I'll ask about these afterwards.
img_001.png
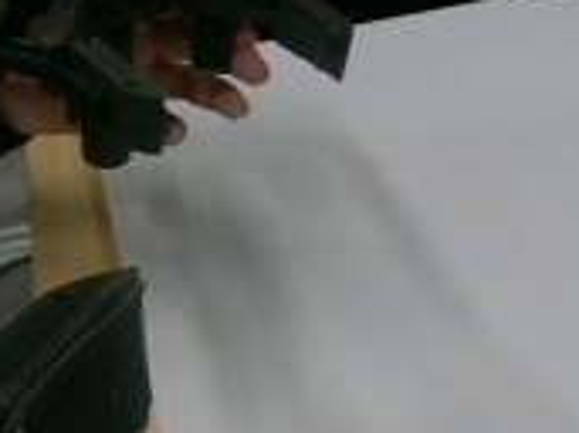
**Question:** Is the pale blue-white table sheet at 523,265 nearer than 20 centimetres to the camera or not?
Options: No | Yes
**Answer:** No

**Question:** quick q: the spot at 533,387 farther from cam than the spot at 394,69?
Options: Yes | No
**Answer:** No

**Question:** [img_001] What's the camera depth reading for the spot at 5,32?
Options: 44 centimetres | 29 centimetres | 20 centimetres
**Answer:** 29 centimetres

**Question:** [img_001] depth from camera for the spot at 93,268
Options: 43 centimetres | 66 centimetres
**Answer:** 43 centimetres

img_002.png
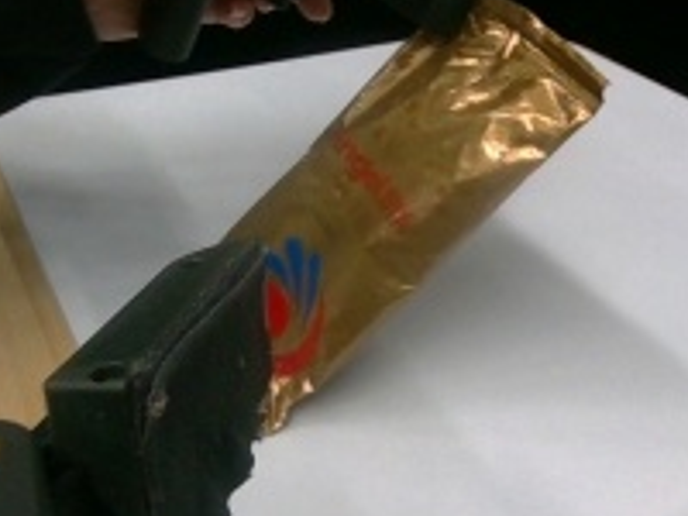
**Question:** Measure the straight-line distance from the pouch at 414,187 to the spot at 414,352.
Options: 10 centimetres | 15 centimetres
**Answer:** 10 centimetres

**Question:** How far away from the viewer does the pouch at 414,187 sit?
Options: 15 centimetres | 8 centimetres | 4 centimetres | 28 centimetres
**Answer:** 28 centimetres

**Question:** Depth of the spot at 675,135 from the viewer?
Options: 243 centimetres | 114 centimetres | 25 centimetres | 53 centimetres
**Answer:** 53 centimetres

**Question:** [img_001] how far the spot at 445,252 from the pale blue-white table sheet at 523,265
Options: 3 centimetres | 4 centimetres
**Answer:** 4 centimetres

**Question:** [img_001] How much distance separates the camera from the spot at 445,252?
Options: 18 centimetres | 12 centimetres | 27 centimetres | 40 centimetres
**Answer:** 40 centimetres

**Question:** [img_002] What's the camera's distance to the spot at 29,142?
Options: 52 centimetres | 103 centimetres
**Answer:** 52 centimetres

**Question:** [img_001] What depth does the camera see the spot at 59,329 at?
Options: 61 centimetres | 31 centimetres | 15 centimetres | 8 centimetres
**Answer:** 8 centimetres

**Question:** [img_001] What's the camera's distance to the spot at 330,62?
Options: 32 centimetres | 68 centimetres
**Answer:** 32 centimetres

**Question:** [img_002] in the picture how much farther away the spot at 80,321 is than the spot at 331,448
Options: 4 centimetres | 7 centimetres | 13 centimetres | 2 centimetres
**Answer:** 7 centimetres

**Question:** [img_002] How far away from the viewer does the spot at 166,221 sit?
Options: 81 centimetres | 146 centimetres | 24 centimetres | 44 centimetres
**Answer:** 44 centimetres

